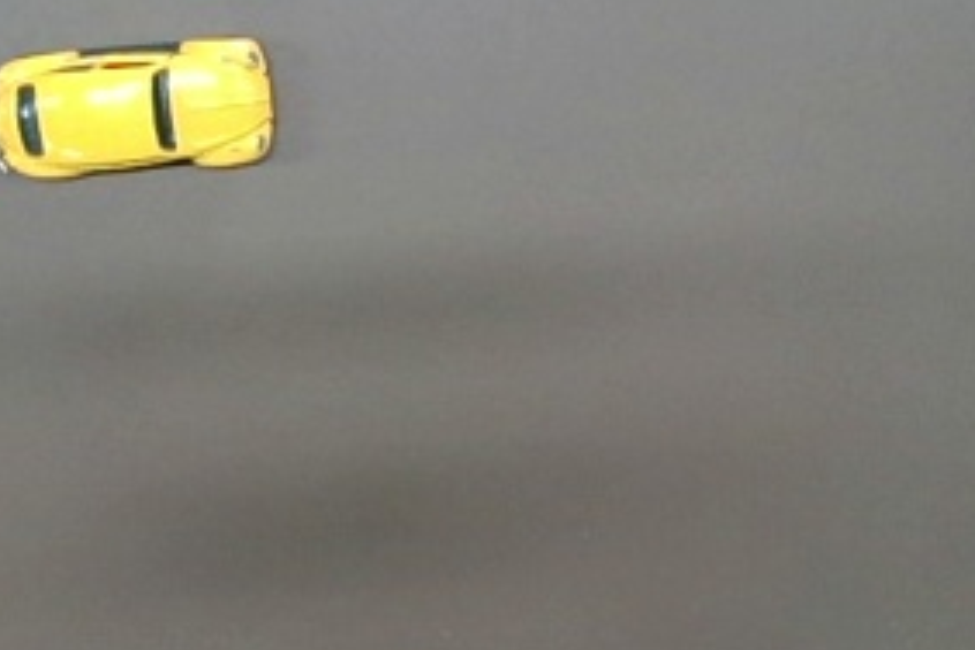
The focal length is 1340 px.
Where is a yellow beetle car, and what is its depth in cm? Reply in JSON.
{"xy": [70, 112], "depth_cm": 48.3}
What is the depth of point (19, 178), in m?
0.52
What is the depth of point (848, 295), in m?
0.53
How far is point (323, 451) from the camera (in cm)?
54.9
